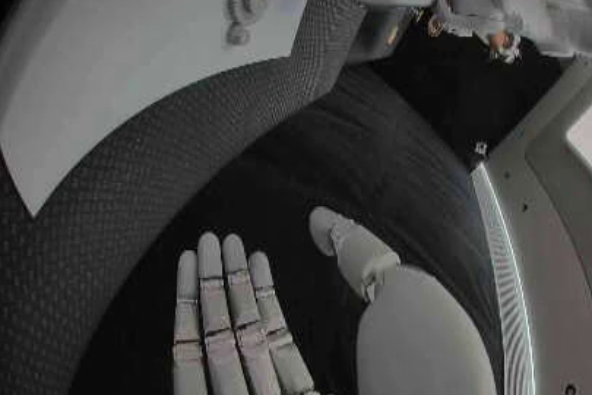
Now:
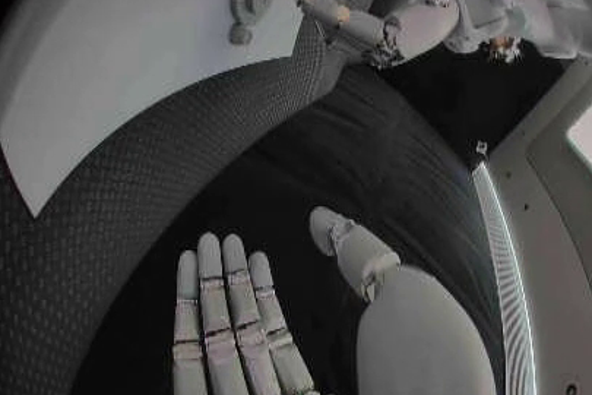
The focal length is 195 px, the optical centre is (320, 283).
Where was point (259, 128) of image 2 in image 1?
[258, 128]
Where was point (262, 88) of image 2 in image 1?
[261, 88]
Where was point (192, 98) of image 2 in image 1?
[190, 98]
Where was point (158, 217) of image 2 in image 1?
[157, 216]
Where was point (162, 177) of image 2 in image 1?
[161, 177]
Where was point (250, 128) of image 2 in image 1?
[249, 127]
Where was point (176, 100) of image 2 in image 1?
[174, 99]
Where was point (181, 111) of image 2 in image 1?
[180, 111]
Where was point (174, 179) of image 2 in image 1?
[173, 178]
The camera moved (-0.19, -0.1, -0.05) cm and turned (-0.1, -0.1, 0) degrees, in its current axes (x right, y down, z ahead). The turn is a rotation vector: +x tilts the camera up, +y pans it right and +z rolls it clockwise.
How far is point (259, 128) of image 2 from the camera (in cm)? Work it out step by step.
Same point in image 1: (258, 128)
Lens distortion: too large to triangulate
Estimated depth ≈ 33.8 cm
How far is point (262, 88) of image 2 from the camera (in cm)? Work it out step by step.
Same point in image 1: (261, 88)
Lens distortion: too large to triangulate
Estimated depth ≈ 26.1 cm
